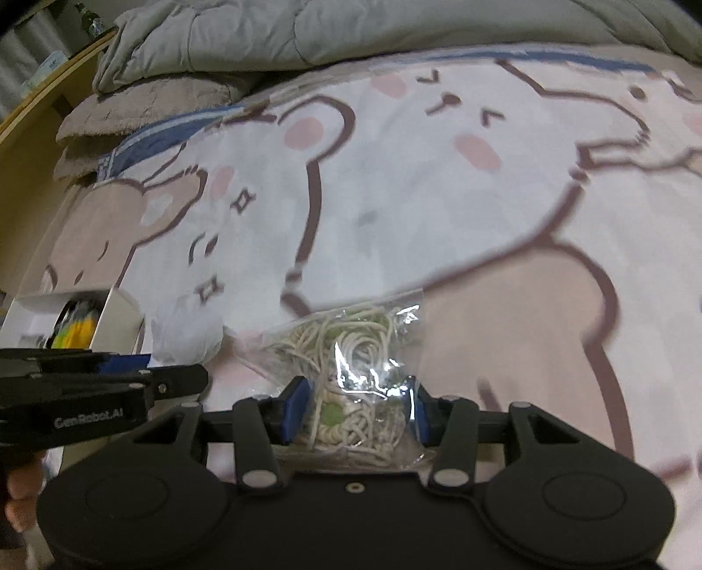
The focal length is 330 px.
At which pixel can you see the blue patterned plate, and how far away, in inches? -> There isn't a blue patterned plate in this view.
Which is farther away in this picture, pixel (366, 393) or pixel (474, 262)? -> Pixel (474, 262) is further.
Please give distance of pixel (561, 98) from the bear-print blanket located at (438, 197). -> My estimate is 7.4 inches.
